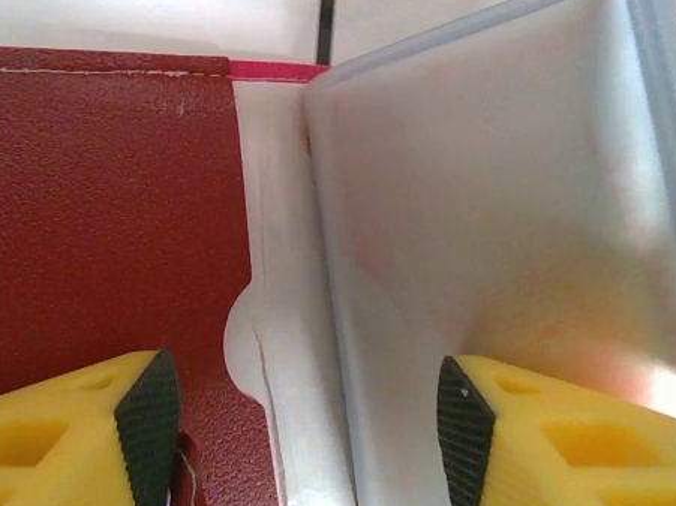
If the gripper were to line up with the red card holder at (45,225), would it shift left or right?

left

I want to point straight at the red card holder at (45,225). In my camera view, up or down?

up

